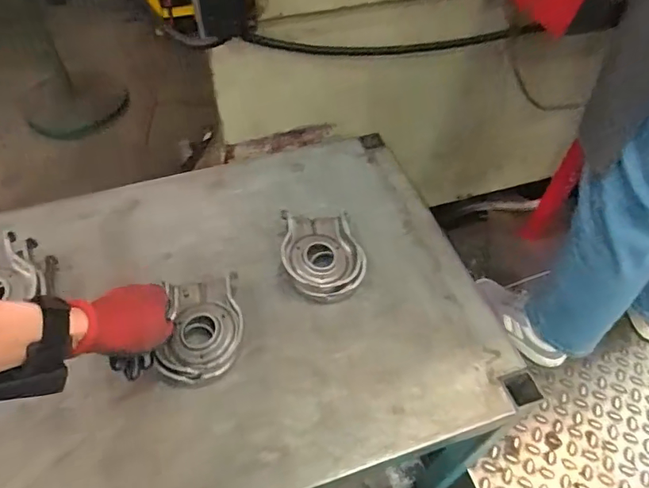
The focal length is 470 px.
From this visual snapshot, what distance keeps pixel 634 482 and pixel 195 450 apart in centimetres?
85.9

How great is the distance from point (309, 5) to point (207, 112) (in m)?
1.490

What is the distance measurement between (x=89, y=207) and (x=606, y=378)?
1064mm

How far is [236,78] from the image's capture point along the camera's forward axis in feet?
2.385

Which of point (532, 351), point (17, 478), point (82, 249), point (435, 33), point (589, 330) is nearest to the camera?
point (17, 478)

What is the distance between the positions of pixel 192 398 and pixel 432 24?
0.647 meters

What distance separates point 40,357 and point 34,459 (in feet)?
0.611

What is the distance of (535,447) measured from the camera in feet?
3.031

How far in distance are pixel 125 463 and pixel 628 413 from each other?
0.975m

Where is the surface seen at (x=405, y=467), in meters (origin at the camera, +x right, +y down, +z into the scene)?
(0.183, 0.503, 1.044)

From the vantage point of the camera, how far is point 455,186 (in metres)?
1.136

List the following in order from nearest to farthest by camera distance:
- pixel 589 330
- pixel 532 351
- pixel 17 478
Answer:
pixel 17 478, pixel 589 330, pixel 532 351

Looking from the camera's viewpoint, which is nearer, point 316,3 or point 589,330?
point 316,3

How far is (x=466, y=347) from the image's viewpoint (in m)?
0.570

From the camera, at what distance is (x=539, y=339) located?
0.962 metres

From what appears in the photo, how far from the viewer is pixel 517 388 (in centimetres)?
58.0

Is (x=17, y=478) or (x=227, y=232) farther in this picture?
(x=227, y=232)

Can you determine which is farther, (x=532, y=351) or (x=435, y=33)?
(x=532, y=351)

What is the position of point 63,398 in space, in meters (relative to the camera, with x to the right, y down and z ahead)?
(-0.296, 0.175, 0.525)

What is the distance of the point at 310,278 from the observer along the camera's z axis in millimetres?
607

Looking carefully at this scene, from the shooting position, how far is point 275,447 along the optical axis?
1.651ft

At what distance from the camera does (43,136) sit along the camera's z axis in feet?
6.900

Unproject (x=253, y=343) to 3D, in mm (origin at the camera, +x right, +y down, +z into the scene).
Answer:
(-88, 123, 576)
